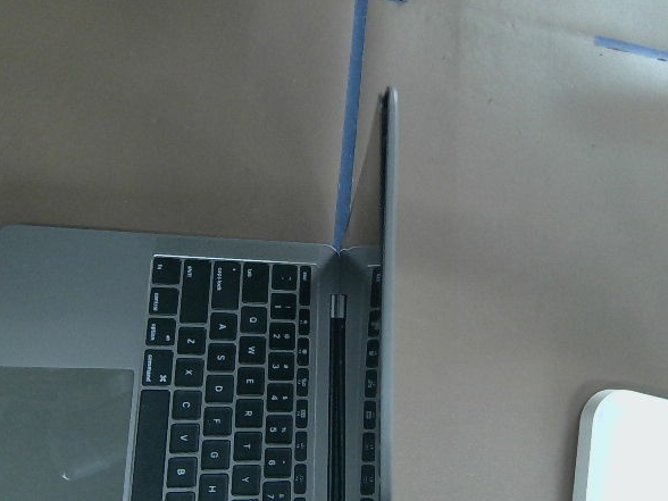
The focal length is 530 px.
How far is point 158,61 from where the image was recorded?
37.3cm

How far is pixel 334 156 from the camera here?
15.05 inches

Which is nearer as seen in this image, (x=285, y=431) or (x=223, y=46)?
(x=285, y=431)

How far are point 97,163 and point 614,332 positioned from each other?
0.386 m

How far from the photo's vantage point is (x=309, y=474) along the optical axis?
323mm

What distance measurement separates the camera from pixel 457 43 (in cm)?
42.6

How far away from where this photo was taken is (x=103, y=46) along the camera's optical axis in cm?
36.8

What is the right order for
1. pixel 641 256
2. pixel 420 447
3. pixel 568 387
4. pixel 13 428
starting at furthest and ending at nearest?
1. pixel 641 256
2. pixel 568 387
3. pixel 420 447
4. pixel 13 428

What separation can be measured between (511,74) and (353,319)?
24.2cm

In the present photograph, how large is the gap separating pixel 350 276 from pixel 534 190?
16.5cm

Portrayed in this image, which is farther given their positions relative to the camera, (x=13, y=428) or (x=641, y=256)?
(x=641, y=256)

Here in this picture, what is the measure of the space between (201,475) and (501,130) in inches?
12.83

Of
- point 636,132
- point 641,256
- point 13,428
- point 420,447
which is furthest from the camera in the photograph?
point 636,132

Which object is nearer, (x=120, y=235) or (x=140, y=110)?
(x=120, y=235)

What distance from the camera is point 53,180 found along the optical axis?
34.0cm

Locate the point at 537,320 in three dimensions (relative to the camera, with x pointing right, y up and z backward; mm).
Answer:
(148, -51, -383)

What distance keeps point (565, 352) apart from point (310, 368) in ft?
0.613

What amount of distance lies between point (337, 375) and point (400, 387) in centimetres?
4.5

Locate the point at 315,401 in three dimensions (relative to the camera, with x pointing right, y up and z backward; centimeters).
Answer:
(-1.2, -9.6, -33.4)

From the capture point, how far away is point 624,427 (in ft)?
1.207

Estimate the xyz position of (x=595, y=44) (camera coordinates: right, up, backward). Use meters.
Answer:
(0.223, 0.175, -0.453)

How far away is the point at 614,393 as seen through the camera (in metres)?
0.372

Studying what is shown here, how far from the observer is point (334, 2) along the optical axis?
413mm
